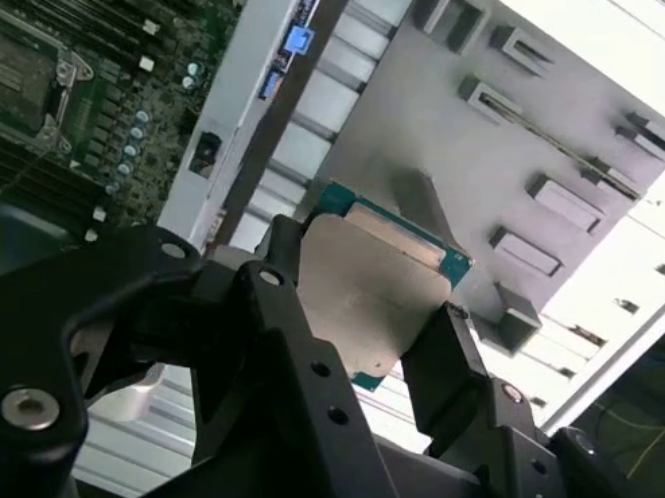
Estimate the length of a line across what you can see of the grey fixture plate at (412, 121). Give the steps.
Actual span ≈ 21.5 cm
Opposite edges: (368, 82), (604, 235)
Span in the image = sqrt((604 - 368)^2 + (235 - 82)^2) = 281 px
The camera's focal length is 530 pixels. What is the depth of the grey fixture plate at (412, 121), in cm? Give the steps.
Depth = focal length * actual span / span in the image = 530 * 21.5 / 281 = 40.6 cm
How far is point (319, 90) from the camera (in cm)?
37.2
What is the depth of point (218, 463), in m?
0.07
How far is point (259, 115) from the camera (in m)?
0.30
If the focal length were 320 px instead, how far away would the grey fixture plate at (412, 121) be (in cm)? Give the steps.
Depth = focal length * actual span / span in the image = 320 * 21.5 / 281 = 24.5 cm
